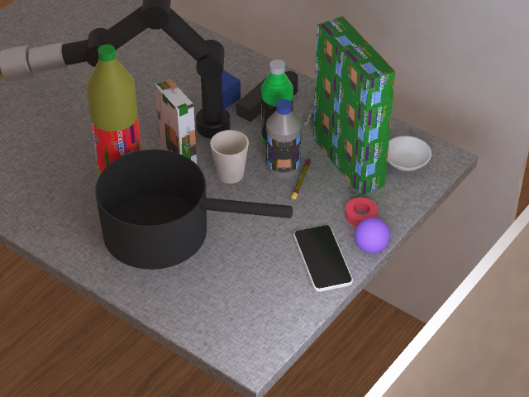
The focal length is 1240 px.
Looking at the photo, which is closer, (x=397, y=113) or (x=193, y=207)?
(x=193, y=207)

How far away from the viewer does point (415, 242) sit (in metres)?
3.09

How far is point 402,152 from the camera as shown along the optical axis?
2.46m

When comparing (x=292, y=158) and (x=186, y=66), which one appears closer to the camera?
(x=292, y=158)

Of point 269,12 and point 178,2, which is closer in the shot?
point 269,12

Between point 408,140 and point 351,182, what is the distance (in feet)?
0.53

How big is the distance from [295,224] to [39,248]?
1.568ft

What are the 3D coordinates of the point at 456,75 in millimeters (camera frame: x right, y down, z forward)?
(415, -265, 2673)

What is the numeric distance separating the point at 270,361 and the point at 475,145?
0.90 m

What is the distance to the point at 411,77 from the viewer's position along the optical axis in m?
2.76

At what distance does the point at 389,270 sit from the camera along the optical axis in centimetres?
322.3

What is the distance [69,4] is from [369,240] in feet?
3.31

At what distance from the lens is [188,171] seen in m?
2.31

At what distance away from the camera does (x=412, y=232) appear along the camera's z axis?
233.7 cm

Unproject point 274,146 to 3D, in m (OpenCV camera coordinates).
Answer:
(0.018, -0.099, 2.366)

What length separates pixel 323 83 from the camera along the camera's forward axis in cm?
235.8

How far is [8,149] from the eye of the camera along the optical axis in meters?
2.48
